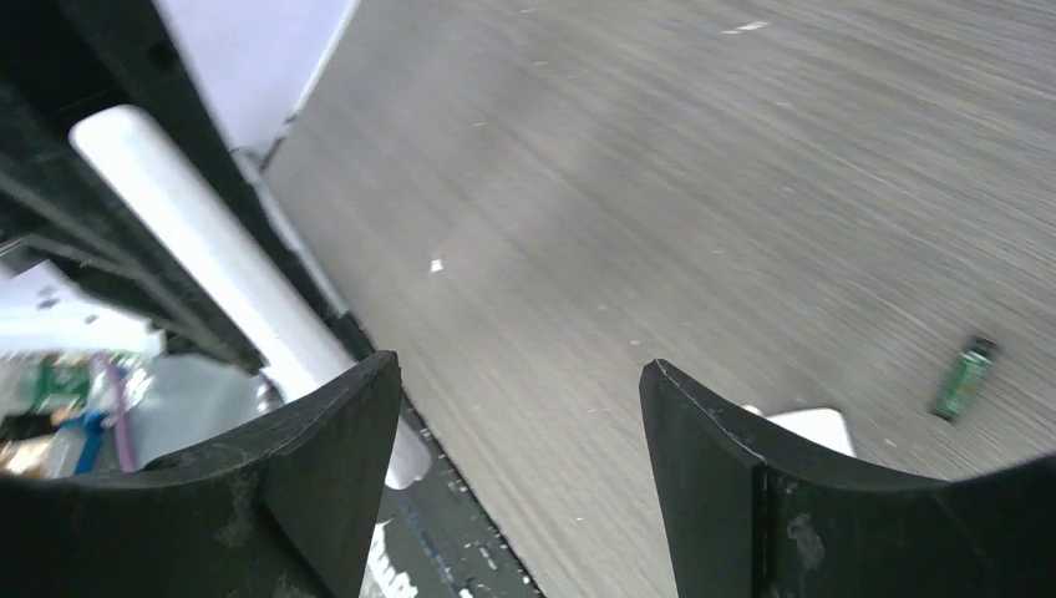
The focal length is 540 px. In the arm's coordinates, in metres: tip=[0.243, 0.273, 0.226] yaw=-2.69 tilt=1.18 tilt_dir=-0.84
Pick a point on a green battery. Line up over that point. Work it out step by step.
Green battery: at (955, 398)
Spot straight below the gripper: (725, 392)
Offset right in the picture ≈ 0.110 m
Offset up in the picture ≈ -0.005 m
Picture right, in the arm's axes = (cos(yaw), sin(yaw)) = (cos(-2.69), sin(-2.69)) = (-0.900, -0.436)
Picture up, in the arm's axes = (-sin(yaw), cos(yaw)) = (0.436, -0.900)
Move = offset right × picture right + offset up × picture up = 0.110 × (-0.900, -0.436) + (-0.005) × (0.436, -0.900) = (-0.101, -0.043) m
Target = tip + move = (0.243, 0.273) + (-0.101, -0.043) = (0.142, 0.230) m
Length of the move = √((-0.101)² + (-0.043)²) = 0.110 m
Lined up before moving (within 0.02 m)? 0.110 ≥ 0.02, so no
